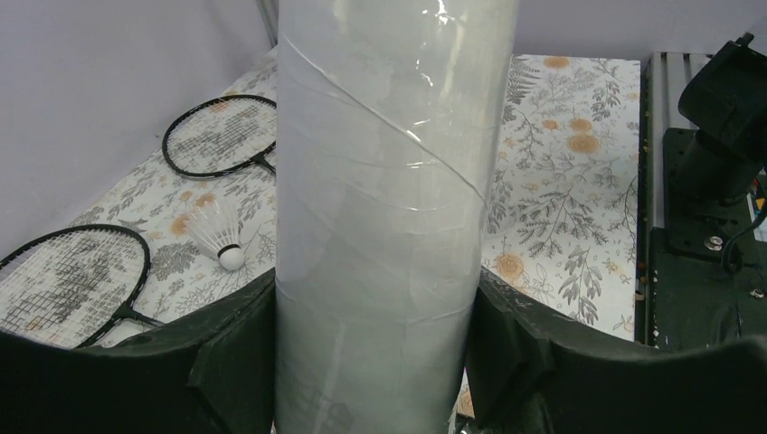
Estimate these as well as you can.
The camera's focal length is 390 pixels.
what sideways move puts the gripper in line with the white shuttlecock at (214, 219) in cm? Roughly is fine. It's 22 cm left.
Compute the distance along the gripper's forward axis from the finger tips to the white shuttlecock at (214, 219). (in cm) Roughly is fine. The white shuttlecock at (214, 219) is 24 cm ahead.
If I'm looking through this camera, how far away is the long white tube at (395, 63) in cm? Roughly is fine. 8 cm.
